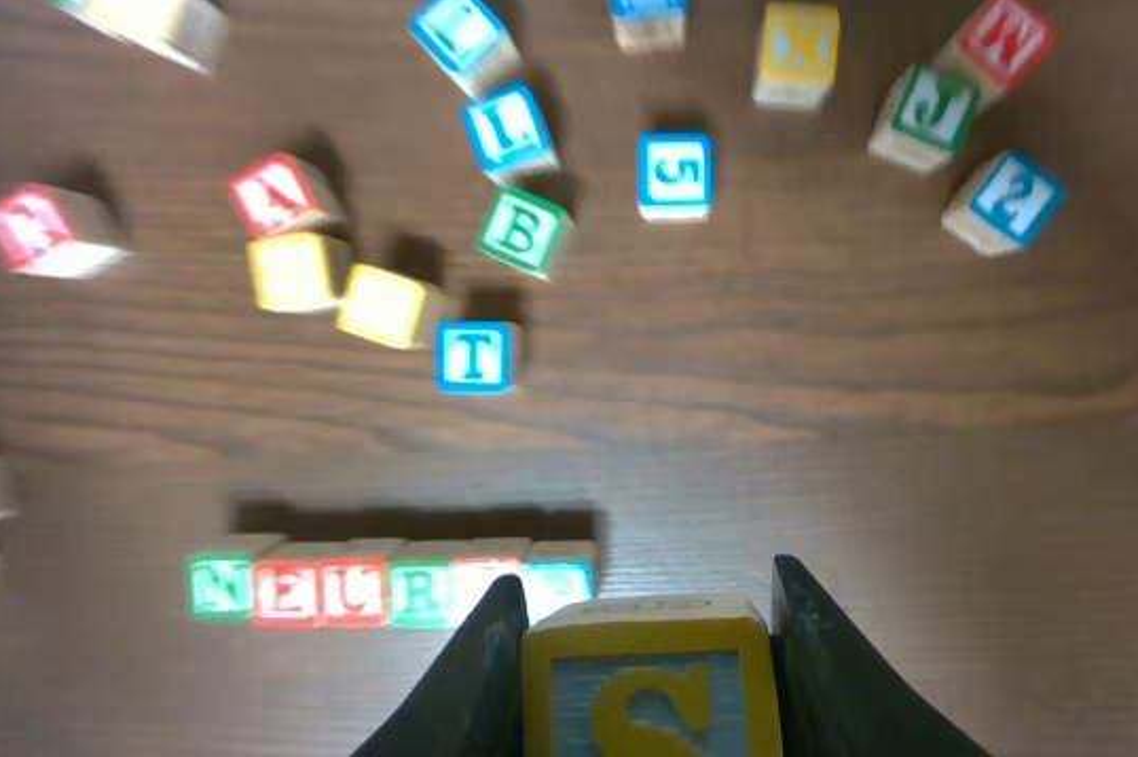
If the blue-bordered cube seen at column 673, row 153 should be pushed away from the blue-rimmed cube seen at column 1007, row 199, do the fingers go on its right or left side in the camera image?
right

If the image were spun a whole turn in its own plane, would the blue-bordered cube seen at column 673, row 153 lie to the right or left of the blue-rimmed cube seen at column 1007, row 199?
left

